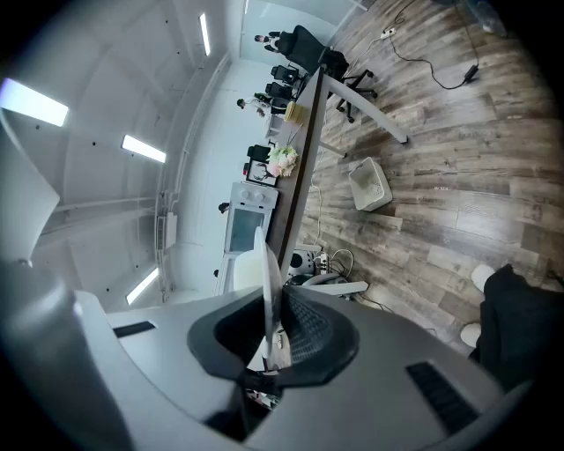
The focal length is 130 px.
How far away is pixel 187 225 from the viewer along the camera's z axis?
3.631 m

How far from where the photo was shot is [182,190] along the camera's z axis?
3.359 m

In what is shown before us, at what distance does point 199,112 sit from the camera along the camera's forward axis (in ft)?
9.009

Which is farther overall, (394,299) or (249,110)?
(249,110)

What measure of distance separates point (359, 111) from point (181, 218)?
4.777 metres

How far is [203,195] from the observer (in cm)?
356.7

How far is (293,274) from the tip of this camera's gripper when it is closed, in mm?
1476

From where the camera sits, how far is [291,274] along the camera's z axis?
148.1 cm

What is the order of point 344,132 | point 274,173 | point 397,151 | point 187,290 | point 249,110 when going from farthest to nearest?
point 187,290, point 249,110, point 344,132, point 397,151, point 274,173

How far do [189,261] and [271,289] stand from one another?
4.975m

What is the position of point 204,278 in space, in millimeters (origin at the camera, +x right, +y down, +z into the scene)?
(-2695, 1922, 4053)

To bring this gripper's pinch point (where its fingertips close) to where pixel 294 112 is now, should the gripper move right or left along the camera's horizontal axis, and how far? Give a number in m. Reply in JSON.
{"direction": "right", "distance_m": 0.083}

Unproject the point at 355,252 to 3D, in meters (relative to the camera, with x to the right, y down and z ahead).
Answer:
(0.649, 0.252, 1.064)

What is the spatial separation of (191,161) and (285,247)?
420.9 cm

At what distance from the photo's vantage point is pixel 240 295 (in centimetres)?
8.2

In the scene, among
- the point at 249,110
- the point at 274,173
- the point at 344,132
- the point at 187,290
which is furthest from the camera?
the point at 187,290

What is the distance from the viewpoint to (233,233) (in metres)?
0.773

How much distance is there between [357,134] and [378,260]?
1.292 m

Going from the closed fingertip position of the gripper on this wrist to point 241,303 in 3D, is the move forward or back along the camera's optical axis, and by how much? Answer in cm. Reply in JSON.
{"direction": "back", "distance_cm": 3.4}

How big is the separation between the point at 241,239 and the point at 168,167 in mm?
3836

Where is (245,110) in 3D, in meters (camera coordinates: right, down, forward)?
(-1.098, -3.455, 3.257)

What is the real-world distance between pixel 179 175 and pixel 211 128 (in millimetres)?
1672

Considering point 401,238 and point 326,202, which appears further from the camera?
point 326,202

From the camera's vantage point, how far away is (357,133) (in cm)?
116.5

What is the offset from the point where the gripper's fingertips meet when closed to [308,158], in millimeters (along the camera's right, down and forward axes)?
(120, -320, 404)

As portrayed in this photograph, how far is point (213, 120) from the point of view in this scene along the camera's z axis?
310.1cm
